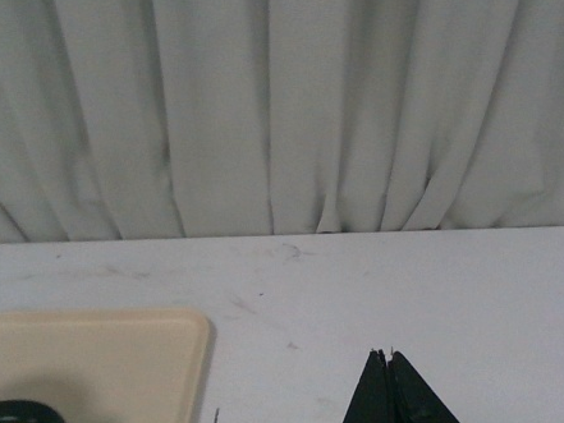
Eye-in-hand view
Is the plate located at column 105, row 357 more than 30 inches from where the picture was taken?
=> nope
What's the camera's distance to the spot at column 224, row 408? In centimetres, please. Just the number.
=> 37.8
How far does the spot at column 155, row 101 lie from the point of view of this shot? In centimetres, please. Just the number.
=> 47.2
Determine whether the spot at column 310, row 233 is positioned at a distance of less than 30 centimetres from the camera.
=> nope
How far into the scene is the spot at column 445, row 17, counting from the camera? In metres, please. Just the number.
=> 0.420
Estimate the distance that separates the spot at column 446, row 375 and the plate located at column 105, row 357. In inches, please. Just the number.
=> 11.2
